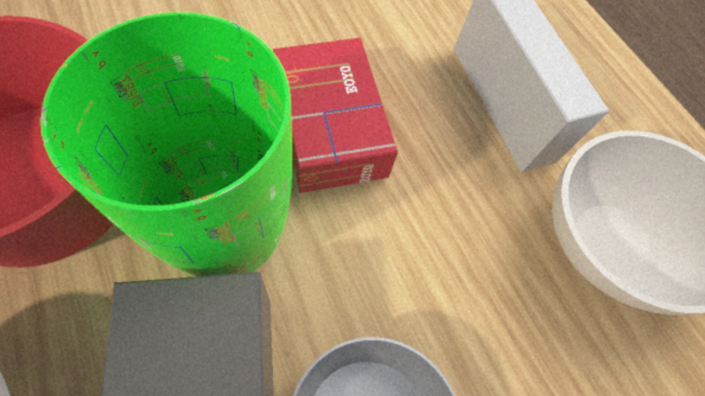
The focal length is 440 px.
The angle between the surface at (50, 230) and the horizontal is 79 deg.
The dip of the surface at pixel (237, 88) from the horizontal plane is 88 deg.
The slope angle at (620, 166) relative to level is 55 deg.
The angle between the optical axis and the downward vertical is 26 deg.
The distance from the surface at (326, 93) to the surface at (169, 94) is 9 centimeters.
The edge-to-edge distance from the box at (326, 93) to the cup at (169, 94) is 1 centimeter.
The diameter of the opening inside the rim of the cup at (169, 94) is 8 centimeters.
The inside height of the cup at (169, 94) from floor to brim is 11 centimeters.
